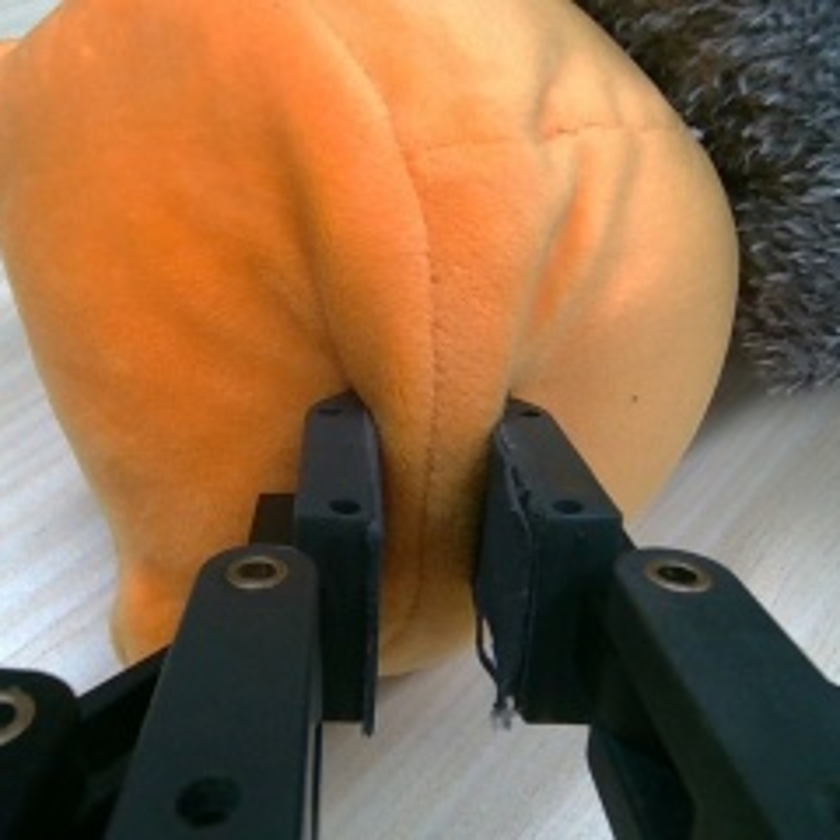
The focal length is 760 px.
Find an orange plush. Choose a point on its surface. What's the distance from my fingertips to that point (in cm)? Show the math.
Where the fingertips would meet: at (426, 463), depth ≈ 11.2 cm
Orange plush: at (376, 197), depth ≈ 8.7 cm
Forward = object depth − fingertip depth = 8.7 − 11.2 = -2.5 cm
Right of the fingertips ≈ -0.8 cm
Down from the fingertips ≈ -3.2 cm
Total distance = √(forward² + right² + down²) = √((-2.5)² + (-0.8)² + (-3.2)²) = 4.1 cm
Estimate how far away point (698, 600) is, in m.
0.067
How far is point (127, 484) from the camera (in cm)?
11.5
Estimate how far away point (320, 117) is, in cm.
8.8
